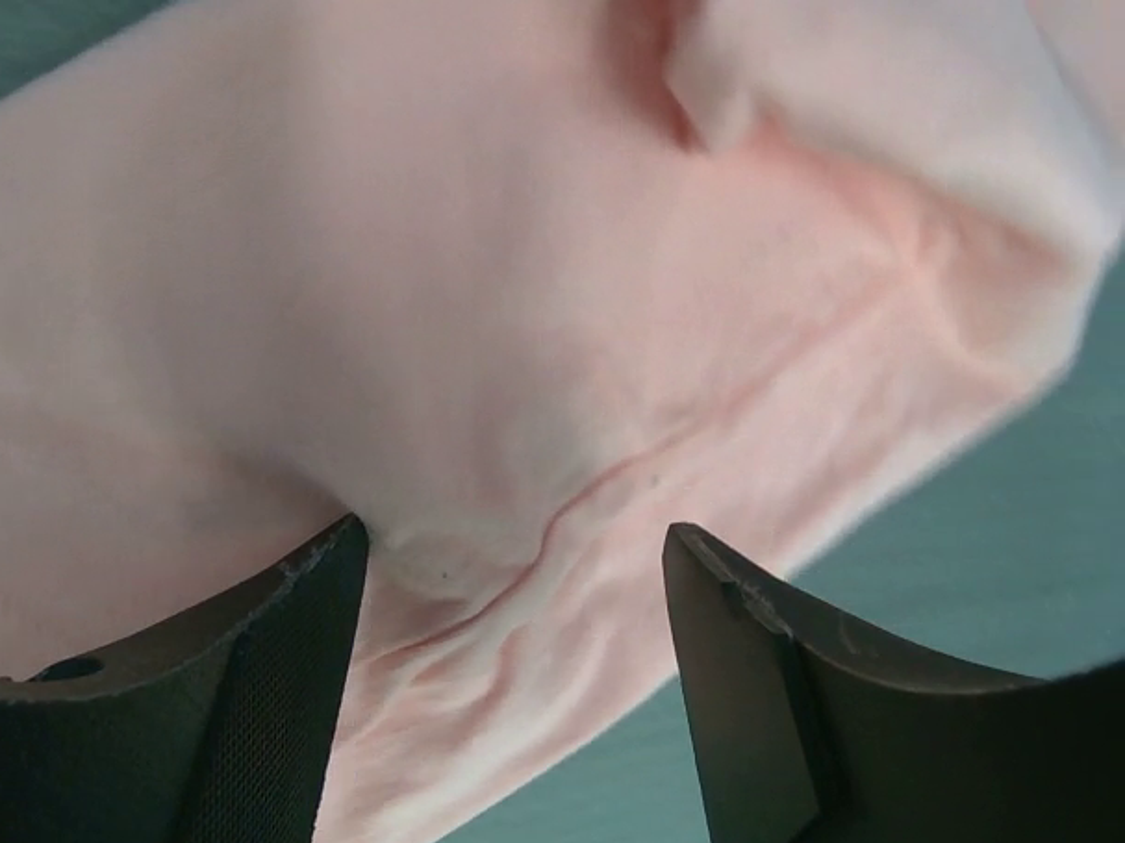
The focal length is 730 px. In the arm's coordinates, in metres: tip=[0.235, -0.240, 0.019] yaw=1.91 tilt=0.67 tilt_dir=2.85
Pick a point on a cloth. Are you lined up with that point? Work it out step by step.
Cloth: at (529, 282)
Where the gripper would land, going straight down: (505, 526)
Gap right in the picture ≈ 0.007 m
Gap up in the picture ≈ 0.050 m
Picture right, in the arm's axes = (cos(yaw), sin(yaw)) = (cos(1.91), sin(1.91)) = (-0.333, 0.943)
Picture up, in the arm's axes = (-sin(yaw), cos(yaw)) = (-0.943, -0.333)
Move = gap right · picture right + gap up · picture up = 0.007 · (-0.333, 0.943) + 0.050 · (-0.943, -0.333) = (-0.049, -0.010) m
New position = tip + move = (0.235, -0.240) + (-0.049, -0.010) = (0.186, -0.250) m
Distance to move = √((-0.049)² + (-0.010)²) = 0.050 m
Lined up (within 0.02 m)? 0.050 ≥ 0.02, so no
